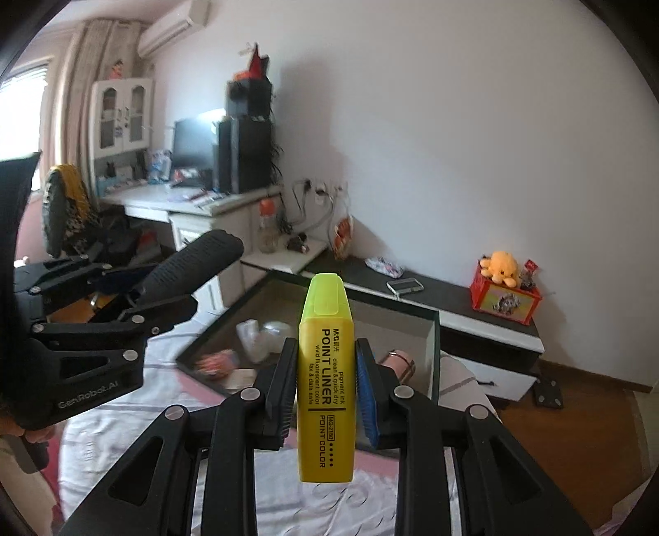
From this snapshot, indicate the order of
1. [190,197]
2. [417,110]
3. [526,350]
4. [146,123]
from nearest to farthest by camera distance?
[526,350] < [417,110] < [190,197] < [146,123]

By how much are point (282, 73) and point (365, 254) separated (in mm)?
1130

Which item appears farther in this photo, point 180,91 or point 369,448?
point 180,91

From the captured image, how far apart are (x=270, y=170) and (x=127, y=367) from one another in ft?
4.356

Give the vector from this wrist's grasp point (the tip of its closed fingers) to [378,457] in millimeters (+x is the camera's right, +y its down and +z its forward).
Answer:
(46, 115, 50)

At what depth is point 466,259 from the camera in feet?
3.661

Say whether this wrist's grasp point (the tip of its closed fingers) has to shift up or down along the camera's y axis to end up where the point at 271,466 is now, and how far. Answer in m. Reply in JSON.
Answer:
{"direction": "down", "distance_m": 0.145}

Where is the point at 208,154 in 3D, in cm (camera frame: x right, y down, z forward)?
(-67.8, -75.0, 124.5)

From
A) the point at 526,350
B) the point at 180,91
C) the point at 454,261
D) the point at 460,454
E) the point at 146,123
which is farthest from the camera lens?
the point at 146,123

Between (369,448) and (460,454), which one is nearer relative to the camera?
(460,454)

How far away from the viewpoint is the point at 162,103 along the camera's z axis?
1.392m

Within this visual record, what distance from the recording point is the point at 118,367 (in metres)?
0.075

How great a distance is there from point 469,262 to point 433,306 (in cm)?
34.2

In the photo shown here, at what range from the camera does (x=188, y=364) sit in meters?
0.242

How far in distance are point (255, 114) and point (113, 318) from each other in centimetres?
122.1

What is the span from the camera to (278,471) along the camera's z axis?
0.195m

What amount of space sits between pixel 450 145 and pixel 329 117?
1.962 feet

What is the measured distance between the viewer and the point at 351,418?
0.093 m

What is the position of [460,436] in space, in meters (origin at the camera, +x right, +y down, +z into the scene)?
(0.044, 0.049, 0.062)

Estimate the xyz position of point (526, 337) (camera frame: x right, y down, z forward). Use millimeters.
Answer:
(884, 241, 833)

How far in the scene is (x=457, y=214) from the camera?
3.425 feet

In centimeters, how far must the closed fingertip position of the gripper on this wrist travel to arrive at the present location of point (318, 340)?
2.4

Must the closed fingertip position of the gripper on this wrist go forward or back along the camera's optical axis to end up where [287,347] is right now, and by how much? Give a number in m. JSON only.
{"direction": "back", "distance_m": 0.022}

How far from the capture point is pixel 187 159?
131.3cm

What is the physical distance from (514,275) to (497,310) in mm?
180

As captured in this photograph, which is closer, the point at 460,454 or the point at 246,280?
the point at 460,454

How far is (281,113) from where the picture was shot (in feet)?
3.741
